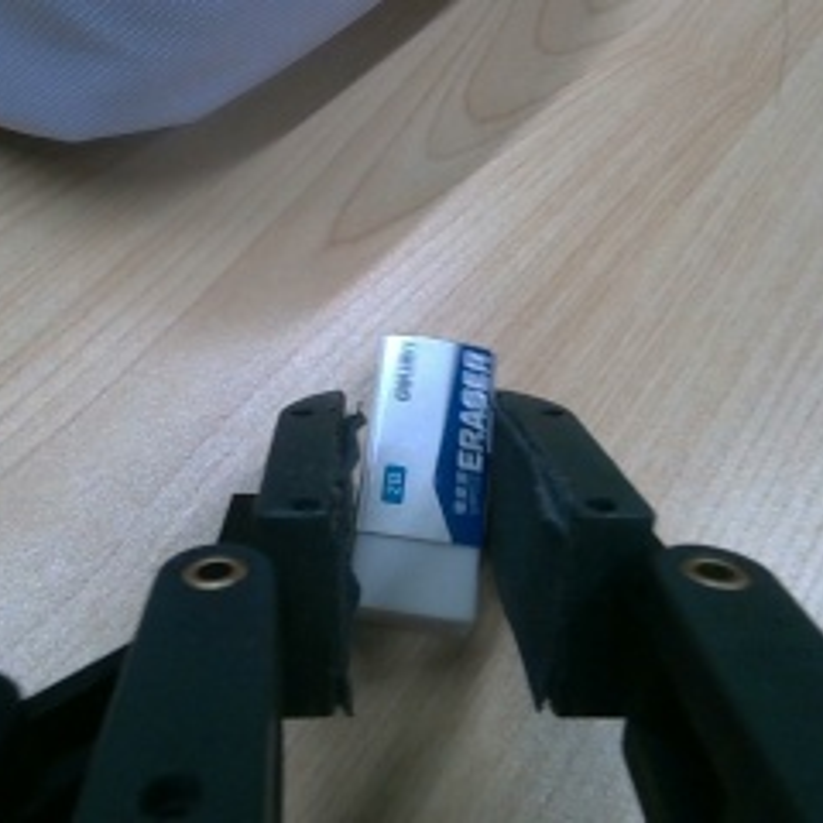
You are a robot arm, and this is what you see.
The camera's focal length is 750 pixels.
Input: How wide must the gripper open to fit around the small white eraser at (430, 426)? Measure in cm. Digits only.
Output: 1.5
